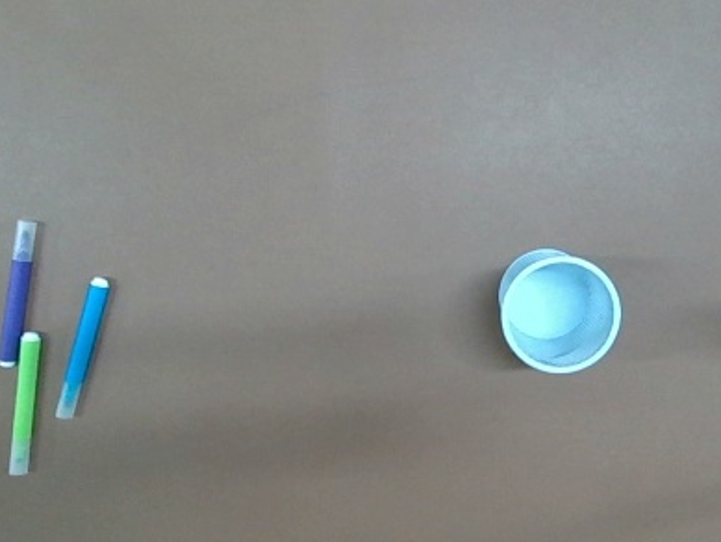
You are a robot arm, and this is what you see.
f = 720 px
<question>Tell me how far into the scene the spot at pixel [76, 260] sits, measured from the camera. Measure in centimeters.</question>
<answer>67.1</answer>
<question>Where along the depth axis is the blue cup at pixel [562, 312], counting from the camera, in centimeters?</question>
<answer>60.9</answer>
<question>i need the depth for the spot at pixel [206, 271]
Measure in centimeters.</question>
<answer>65.6</answer>
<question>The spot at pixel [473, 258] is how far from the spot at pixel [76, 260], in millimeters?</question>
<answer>351</answer>
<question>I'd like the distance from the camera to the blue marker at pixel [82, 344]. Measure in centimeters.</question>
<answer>66.5</answer>
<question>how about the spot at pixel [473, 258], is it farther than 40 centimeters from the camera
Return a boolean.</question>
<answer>True</answer>
